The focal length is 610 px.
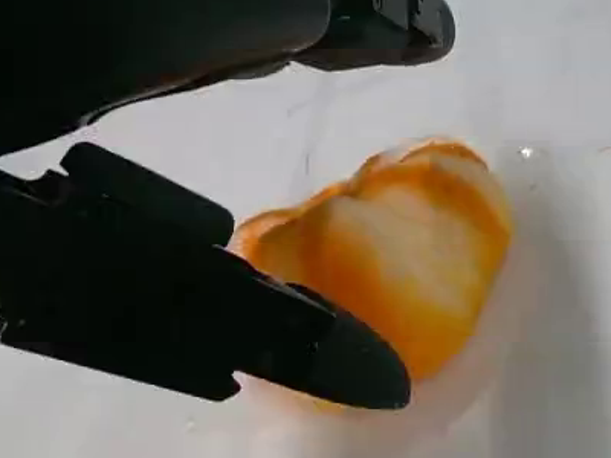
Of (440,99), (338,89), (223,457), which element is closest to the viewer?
(223,457)

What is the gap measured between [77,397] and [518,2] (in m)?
0.307

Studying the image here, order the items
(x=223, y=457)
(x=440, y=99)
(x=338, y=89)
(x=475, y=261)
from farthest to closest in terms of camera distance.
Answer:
(x=338, y=89), (x=440, y=99), (x=223, y=457), (x=475, y=261)

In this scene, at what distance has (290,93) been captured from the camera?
1.252ft

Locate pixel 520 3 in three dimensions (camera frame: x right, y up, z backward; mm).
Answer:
(123, 129, -331)

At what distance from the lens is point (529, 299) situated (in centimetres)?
19.6

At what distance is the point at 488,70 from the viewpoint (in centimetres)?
29.8

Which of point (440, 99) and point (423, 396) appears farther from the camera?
point (440, 99)

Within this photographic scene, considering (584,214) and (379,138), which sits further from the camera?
(379,138)

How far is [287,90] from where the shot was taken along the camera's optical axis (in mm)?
386

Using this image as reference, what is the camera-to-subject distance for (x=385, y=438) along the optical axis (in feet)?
0.614

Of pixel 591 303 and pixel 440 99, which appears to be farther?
pixel 440 99

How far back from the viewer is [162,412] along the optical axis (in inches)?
9.50

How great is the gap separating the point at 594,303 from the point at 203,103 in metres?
0.323

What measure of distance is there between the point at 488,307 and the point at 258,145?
19.2cm

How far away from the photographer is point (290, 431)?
20.7 cm

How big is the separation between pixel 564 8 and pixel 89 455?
12.19 inches

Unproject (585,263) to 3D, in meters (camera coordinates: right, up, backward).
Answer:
(0.093, -0.011, -0.195)

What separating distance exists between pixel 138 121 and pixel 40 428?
0.263m

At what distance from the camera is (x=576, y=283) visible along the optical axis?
0.192m

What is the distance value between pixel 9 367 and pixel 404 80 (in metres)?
0.256

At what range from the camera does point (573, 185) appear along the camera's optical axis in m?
0.220

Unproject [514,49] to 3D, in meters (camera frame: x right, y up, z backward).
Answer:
(0.107, 0.093, -0.300)
